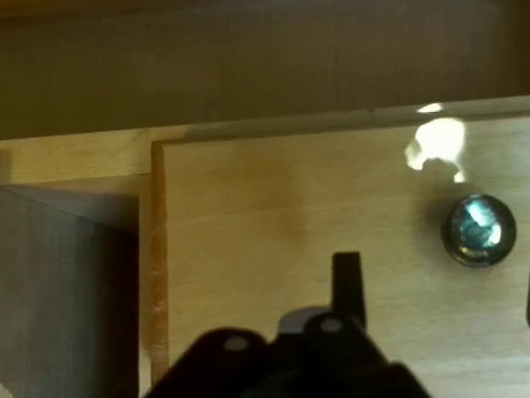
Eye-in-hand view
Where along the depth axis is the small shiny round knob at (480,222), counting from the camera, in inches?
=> ~7.3in.
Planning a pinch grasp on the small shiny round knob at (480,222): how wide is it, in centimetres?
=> ~2.2cm.
